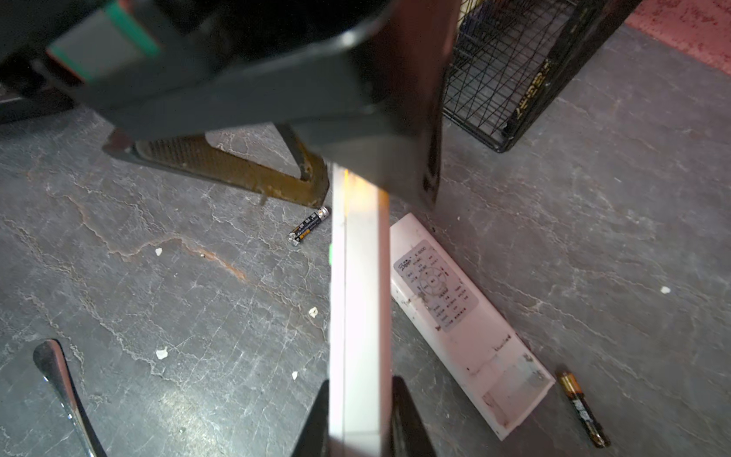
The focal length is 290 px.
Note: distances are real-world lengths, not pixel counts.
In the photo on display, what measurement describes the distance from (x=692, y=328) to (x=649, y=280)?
0.04m

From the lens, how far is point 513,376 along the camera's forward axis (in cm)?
20.5

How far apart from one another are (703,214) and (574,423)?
22.1 centimetres

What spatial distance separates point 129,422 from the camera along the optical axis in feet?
0.65

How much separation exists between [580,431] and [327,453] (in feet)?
0.75

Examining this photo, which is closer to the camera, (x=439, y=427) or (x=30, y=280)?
(x=439, y=427)

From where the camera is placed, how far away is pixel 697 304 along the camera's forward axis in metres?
0.24

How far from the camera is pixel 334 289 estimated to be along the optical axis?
0.07 metres

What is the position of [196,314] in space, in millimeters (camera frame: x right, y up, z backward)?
(-134, -64, -228)

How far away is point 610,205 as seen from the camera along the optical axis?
0.905ft

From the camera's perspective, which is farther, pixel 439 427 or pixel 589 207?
pixel 589 207

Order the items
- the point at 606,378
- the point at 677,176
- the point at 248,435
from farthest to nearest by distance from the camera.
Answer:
the point at 677,176
the point at 606,378
the point at 248,435

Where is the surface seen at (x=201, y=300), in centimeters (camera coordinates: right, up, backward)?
(-13.2, -5.4, -23.2)

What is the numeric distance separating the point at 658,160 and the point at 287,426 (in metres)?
0.40

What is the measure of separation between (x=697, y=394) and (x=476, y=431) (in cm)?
16.3

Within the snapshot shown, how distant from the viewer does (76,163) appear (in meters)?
0.28

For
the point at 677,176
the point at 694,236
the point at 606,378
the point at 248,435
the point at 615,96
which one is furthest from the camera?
the point at 615,96

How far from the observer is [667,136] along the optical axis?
1.013 ft

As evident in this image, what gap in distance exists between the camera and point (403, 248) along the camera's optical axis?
0.23 meters

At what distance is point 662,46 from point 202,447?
23.57 inches

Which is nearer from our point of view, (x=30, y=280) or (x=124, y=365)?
(x=124, y=365)

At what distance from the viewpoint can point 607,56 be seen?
0.35 m

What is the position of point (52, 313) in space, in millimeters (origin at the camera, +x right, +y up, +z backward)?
(-248, -63, -225)
